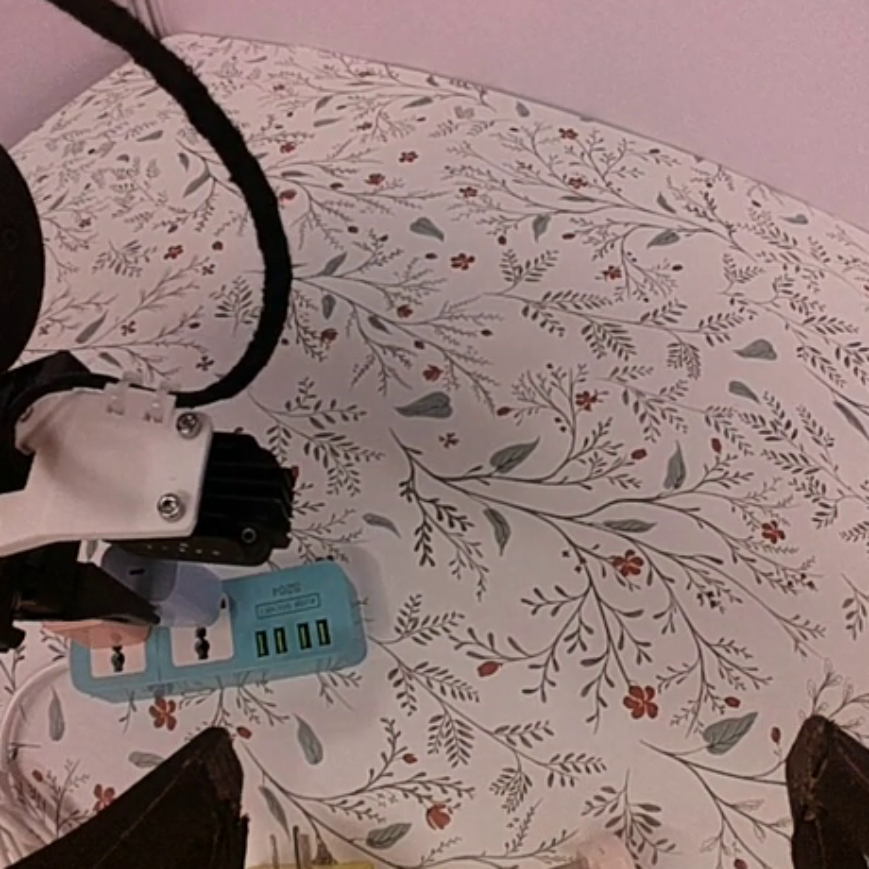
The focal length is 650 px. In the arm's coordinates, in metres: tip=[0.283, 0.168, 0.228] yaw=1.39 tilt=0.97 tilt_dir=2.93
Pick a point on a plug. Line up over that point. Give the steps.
Plug: pixel (603, 866)
Where the gripper would land: (500, 781)
Error right in the image: about 0.043 m
Error up in the image: about -0.041 m
Image right, in the arm's axes = (cos(yaw), sin(yaw)) = (cos(1.39), sin(1.39)) = (0.180, 0.984)
Image up, in the arm's axes = (-sin(yaw), cos(yaw)) = (-0.984, 0.180)
Move = error right * image right + error up * image up = 0.043 * (0.180, 0.984) + (-0.041) * (-0.984, 0.180) = (0.048, 0.035) m
Target = tip + move = (0.283, 0.168) + (0.048, 0.035) = (0.331, 0.203) m
Length of the move = sqrt(0.048^2 + 0.035^2) = 0.059 m
Already lined up (within 0.02 m)? 0.059 >= 0.02, so no
